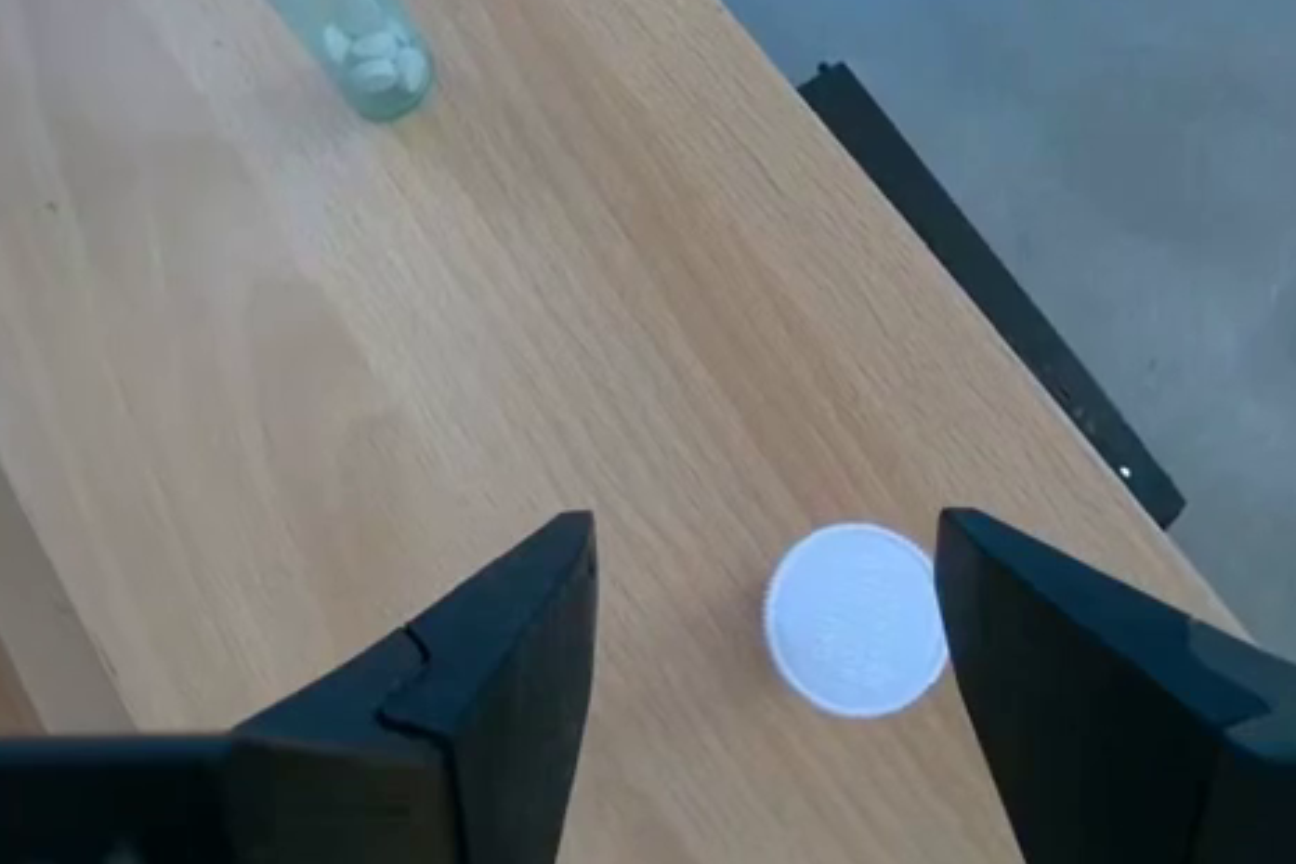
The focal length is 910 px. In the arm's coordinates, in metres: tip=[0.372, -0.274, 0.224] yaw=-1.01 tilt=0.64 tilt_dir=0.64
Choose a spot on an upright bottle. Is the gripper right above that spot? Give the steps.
Upright bottle: pixel (857, 622)
Where the gripper would land: (779, 561)
Error right in the picture ≈ 0.010 m
Error up in the picture ≈ -0.008 m
Picture right, in the arm's axes = (cos(yaw), sin(yaw)) = (cos(-1.01), sin(-1.01)) = (0.532, -0.847)
Picture up, in the arm's axes = (-sin(yaw), cos(yaw)) = (0.847, 0.532)
Move = error right * picture right + error up * picture up = 0.010 * (0.532, -0.847) + (-0.008) * (0.847, 0.532) = (-0.001, -0.013) m
Target = tip + move = (0.372, -0.274) + (-0.001, -0.013) = (0.371, -0.287) m
Distance to move = sqrt((-0.001)^2 + (-0.013)^2) = 0.013 m
Lined up (within 0.02 m)? 0.013 < 0.02, so yes
